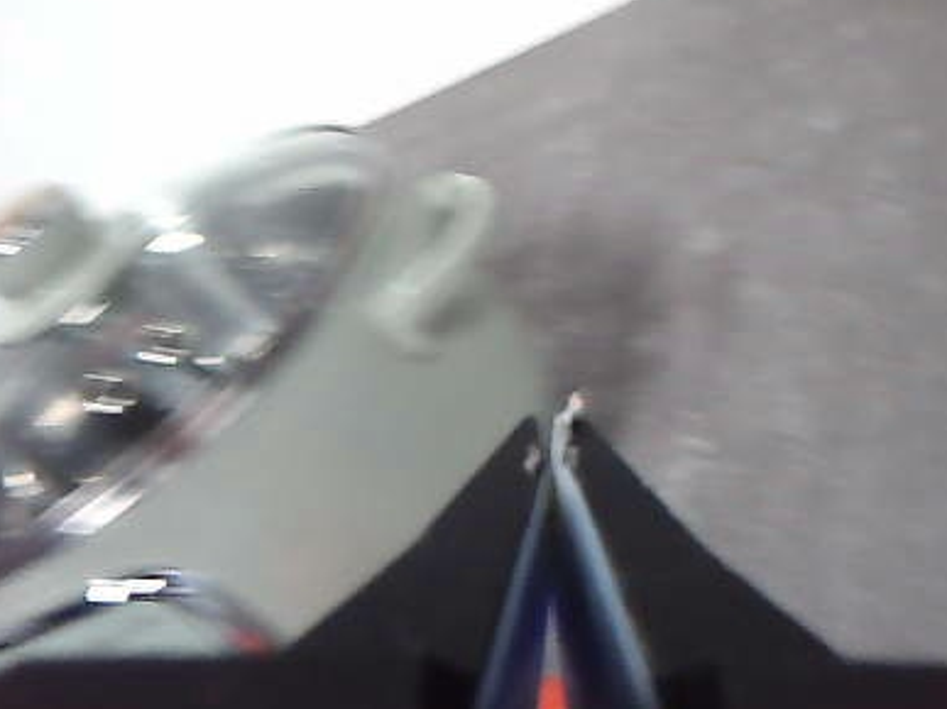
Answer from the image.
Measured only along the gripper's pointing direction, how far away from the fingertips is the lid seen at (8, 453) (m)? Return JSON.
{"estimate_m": 0.293}
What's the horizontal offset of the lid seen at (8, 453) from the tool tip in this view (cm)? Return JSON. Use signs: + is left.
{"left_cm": 23.2}
